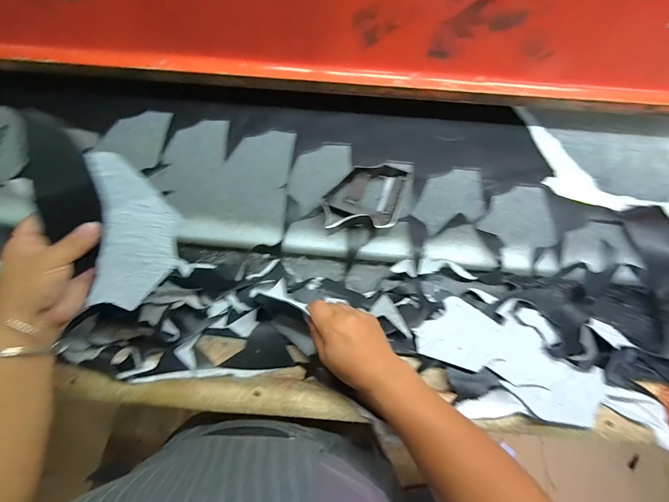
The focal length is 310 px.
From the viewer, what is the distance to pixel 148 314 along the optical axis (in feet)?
1.446

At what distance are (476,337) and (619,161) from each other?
1.364ft

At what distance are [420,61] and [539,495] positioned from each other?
56.0 centimetres

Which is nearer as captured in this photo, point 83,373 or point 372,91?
point 83,373

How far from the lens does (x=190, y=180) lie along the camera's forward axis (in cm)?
51.4

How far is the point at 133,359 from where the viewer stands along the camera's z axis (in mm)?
410

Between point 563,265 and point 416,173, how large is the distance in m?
0.264

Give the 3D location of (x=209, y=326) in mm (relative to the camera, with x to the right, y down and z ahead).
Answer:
(-176, 108, 442)

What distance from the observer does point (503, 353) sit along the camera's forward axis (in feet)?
1.428

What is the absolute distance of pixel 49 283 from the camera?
1.025ft

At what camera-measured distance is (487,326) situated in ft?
1.489

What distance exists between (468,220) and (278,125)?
0.362 metres

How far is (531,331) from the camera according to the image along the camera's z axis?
1.489ft

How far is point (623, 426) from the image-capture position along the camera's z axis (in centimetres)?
38.5

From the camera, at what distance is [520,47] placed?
453 mm

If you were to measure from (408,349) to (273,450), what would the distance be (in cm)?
22.6

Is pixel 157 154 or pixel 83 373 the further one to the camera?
pixel 157 154

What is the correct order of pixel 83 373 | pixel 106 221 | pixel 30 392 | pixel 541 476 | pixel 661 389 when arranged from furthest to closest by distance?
1. pixel 541 476
2. pixel 661 389
3. pixel 83 373
4. pixel 106 221
5. pixel 30 392

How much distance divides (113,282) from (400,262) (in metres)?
0.372

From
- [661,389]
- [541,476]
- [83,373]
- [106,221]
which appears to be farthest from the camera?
[541,476]

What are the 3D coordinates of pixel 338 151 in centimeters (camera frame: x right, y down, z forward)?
(0.6, -16.9, 53.1)

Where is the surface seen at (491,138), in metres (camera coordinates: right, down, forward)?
(0.281, -0.202, 0.558)

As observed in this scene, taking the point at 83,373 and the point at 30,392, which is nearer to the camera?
the point at 30,392
